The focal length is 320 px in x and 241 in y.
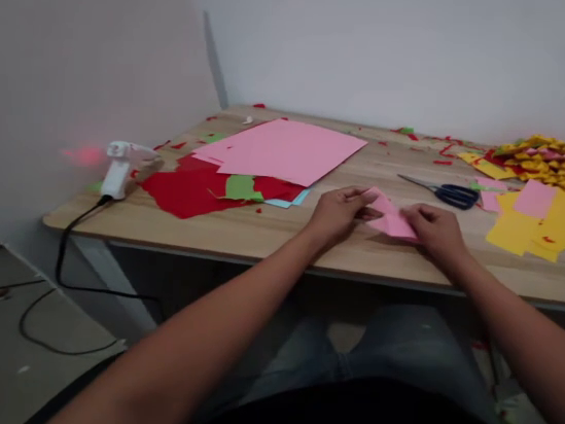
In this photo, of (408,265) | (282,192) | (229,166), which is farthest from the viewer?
(229,166)

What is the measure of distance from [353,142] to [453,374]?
582 millimetres

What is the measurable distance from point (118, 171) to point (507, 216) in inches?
25.01

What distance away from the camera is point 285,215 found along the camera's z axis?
52.3 centimetres

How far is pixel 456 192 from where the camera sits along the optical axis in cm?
55.8

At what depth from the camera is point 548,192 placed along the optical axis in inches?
21.67

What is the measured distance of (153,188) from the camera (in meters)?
0.575

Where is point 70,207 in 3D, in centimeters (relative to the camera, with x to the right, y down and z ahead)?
(-26.7, -1.3, 51.6)

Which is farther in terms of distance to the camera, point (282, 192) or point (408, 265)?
point (282, 192)

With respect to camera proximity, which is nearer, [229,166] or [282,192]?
[282,192]

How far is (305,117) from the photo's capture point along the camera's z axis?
0.823 metres

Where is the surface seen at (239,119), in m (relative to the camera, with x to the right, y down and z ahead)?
(-0.101, -0.296, 0.793)

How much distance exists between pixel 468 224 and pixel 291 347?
35.5cm

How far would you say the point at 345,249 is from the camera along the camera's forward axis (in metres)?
0.459

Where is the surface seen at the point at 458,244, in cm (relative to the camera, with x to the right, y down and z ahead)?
(22.1, 5.9, 38.0)

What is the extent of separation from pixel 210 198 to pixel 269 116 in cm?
40.8

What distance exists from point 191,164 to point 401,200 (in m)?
0.380

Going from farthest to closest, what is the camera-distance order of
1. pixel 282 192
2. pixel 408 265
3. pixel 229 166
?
pixel 229 166, pixel 282 192, pixel 408 265

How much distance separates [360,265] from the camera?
1.414 ft

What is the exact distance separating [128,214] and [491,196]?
611 millimetres

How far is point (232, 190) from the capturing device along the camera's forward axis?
1.828 feet

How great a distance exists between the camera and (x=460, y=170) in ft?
2.116
